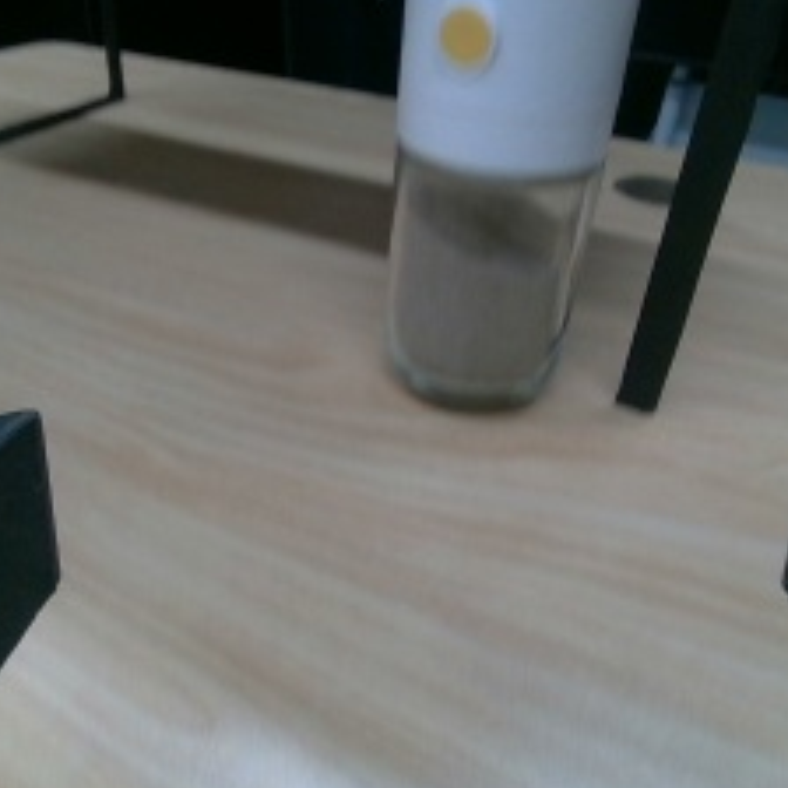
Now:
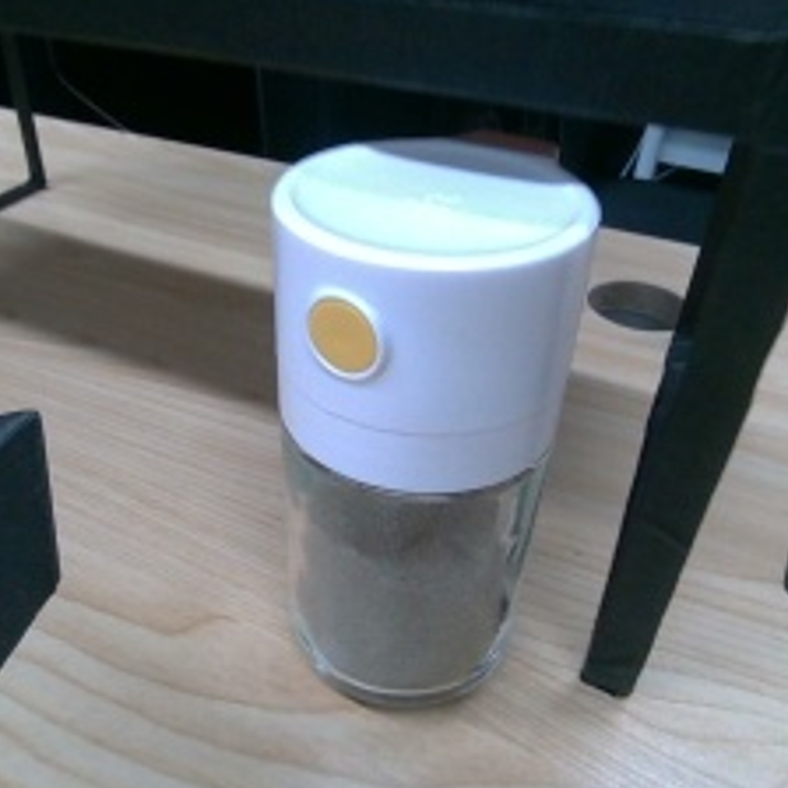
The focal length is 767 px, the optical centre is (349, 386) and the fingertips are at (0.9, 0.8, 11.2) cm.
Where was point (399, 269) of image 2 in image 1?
out of view
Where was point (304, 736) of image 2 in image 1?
[398, 427]
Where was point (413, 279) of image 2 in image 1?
out of view
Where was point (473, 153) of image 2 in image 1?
out of view
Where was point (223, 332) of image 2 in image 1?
[294, 195]
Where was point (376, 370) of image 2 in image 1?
[487, 65]
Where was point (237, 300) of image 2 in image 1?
[302, 176]
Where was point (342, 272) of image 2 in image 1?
out of view
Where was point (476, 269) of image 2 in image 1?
out of view
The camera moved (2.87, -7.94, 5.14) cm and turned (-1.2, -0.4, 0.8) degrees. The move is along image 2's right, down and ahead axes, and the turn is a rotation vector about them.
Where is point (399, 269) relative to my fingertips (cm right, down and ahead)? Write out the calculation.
In image 1: out of view, so can't triangulate
Estimated depth ≈ 12.1 cm
Right of the camera = (x − centre x) × depth ÷ focal length = (399 − 349) × 12.1 ÷ 767 = 0.8 cm
Down from the camera = (y − centre y) × depth ÷ focal length = (269 − 386) × 12.1 ÷ 767 = -1.8 cm
Offset = (right, down, depth) − fingertips = (0.8, -1.8, 12.1) − (0.9, 0.8, 11.2) = (-0.1, -2.6, 0.9) cm
If I closed now, would that point be between the fingertips? no
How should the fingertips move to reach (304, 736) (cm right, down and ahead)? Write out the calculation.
In image 1: (398, 427)
Lens distortion: small
With the camera's turn undone = (398, 427) rotated by (1.2, 0.4, -0.8) degrees = (404, 410)
Shift in y = 410 − 736 = -326 px
Pixels from centre = 410 − 386 = 24 px
Depth = (focal length × move down − pixels from centre × move ahead) ÷ shift = (767 × (-7.94) − 24 × 5.14) ÷ (-326) = (-6089.98 − 123.36) ÷ (-326) = -6213.34 ÷ (-326) = 19.1 cm
Right of the camera = (x − centre x) × depth ÷ focal length = (304 − 349) × 19.1 ÷ 767 = -1.1 cm
Down from the camera = (y − centre y) × depth ÷ focal length = (736 − 386) × 19.1 ÷ 767 = 8.7 cm
Offset = (right, down, depth) − fingertips = (-1.1, 8.7, 19.1) − (0.9, 0.8, 11.2) = (-2.0, 7.9, 7.9) cm
If I closed now, would that point be between the fingertips? no
